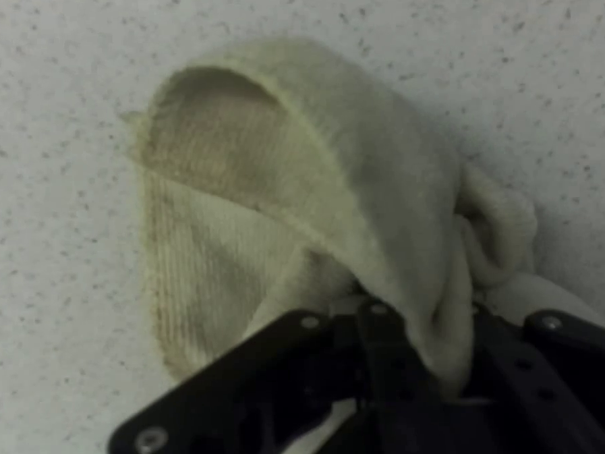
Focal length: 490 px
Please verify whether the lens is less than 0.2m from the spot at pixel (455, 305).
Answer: yep
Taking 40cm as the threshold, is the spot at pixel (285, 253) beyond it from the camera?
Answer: nope
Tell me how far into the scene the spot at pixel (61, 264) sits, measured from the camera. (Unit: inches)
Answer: That's 6.8in.
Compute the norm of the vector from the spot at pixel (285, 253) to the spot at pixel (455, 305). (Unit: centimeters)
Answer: About 6.0cm, straight-line.
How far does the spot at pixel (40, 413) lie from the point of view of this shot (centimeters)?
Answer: That's 19.2cm.
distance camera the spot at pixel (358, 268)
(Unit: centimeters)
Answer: Roughly 13.5cm from the viewpoint.
